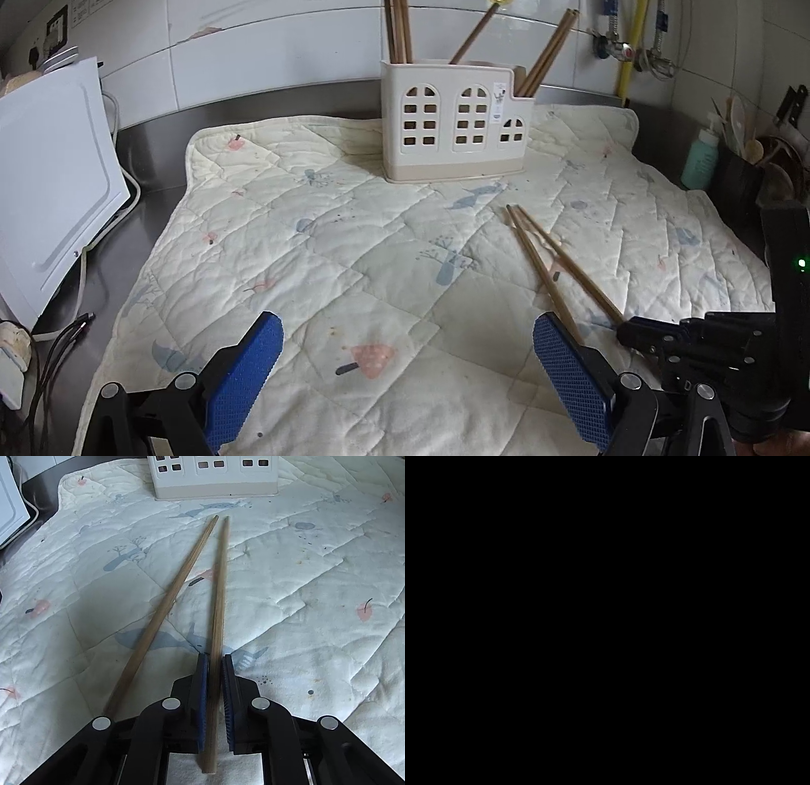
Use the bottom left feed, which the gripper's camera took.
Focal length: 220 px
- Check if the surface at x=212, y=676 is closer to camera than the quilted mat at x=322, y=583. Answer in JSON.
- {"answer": true}
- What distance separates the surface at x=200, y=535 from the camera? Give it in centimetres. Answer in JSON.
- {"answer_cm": 22.1}
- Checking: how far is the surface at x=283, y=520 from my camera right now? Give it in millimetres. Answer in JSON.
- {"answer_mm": 227}
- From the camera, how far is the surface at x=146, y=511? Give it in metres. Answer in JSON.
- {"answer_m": 0.288}
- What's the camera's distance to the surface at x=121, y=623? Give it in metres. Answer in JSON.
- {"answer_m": 0.159}
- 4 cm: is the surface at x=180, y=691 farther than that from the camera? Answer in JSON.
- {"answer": true}
